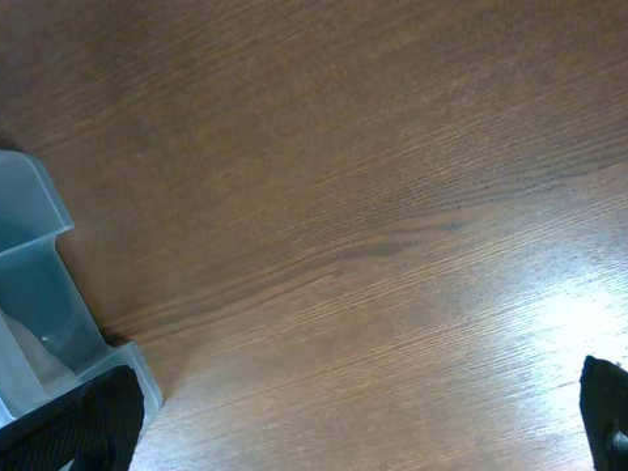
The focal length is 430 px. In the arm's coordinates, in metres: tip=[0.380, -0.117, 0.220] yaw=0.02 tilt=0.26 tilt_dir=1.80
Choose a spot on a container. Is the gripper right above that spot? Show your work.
Container: pixel (16, 340)
Spot straight below the gripper: (361, 227)
Error right in the image ≈ -0.194 m
Error up in the image ≈ -0.052 m
Image right, in the arm's axes = (cos(yaw), sin(yaw)) = (cos(0.02), sin(0.02)) = (1.000, 0.020)
Image up, in the arm's axes = (-sin(yaw), cos(yaw)) = (-0.020, 1.000)
Move = error right * image right + error up * image up = -0.194 * (1.000, 0.020) + (-0.052) * (-0.020, 1.000) = (-0.193, -0.056) m
New position = tip + move = (0.380, -0.117) + (-0.193, -0.056) = (0.187, -0.173) m
Distance to move = sqrt((-0.193)^2 + (-0.056)^2) = 0.201 m
Lined up (within 0.02 m)? 0.201 >= 0.02, so no
